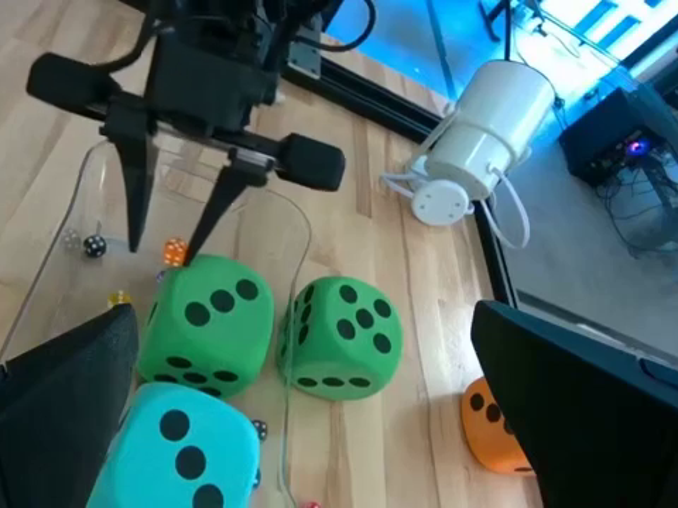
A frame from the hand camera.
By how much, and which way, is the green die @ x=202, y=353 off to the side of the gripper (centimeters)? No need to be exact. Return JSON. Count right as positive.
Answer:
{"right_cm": -5}
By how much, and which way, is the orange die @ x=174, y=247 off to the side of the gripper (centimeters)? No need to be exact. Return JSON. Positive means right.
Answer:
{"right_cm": -8}
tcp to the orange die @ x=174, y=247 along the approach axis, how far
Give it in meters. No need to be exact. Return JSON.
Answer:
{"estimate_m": 0.21}
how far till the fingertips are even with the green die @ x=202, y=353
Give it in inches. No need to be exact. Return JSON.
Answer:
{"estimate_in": 6}
